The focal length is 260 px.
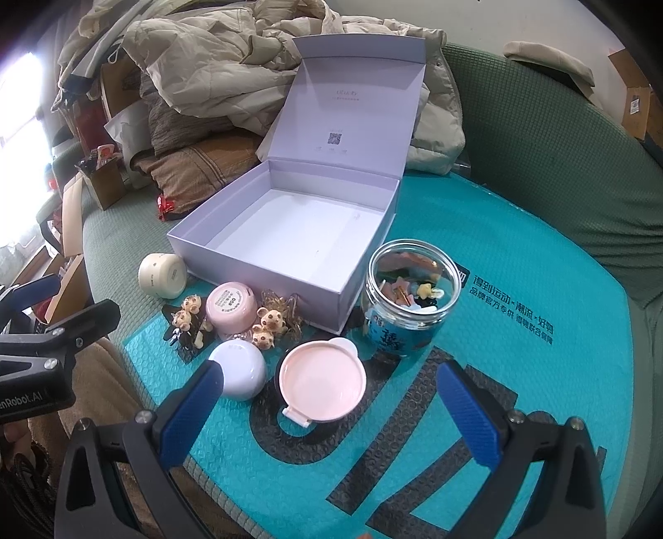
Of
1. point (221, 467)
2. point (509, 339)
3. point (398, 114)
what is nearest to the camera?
point (221, 467)

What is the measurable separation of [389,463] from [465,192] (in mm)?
464

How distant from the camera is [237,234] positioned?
1.079 feet

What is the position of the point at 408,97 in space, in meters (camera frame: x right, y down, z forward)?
(0.114, -0.272, 0.286)

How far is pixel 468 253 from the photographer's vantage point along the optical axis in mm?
310

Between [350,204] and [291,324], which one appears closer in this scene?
[291,324]

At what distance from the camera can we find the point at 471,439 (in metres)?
0.07

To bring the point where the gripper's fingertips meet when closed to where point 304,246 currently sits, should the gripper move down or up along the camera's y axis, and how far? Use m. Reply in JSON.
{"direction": "up", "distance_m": 0.083}

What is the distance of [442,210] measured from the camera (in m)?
0.37

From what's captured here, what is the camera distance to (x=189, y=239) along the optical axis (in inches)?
11.13

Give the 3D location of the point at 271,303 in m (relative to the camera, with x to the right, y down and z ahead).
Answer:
(-0.050, 0.016, 0.215)

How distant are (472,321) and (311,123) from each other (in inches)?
14.04

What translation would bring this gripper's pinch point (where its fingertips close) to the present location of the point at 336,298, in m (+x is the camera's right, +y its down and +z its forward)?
(0.004, -0.026, 0.065)

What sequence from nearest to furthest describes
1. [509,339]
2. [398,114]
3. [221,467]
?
[221,467] → [509,339] → [398,114]

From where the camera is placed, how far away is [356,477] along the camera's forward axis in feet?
0.51

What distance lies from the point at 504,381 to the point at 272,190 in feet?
1.38

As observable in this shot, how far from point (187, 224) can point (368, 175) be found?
250mm

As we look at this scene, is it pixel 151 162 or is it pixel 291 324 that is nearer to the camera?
pixel 291 324

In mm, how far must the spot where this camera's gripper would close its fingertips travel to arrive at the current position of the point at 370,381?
97

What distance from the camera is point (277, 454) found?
0.17 m

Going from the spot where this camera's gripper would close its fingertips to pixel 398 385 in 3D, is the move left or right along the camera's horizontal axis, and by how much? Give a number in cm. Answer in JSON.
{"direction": "right", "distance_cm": 5.8}

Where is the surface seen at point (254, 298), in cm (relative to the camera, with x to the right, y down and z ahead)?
(-7.0, 1.3, 22.7)

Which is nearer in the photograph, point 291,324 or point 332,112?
point 291,324

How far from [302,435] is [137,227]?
440 millimetres

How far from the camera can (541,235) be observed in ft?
1.13

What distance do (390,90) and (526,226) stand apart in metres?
0.33

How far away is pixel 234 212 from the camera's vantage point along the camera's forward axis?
1.144ft
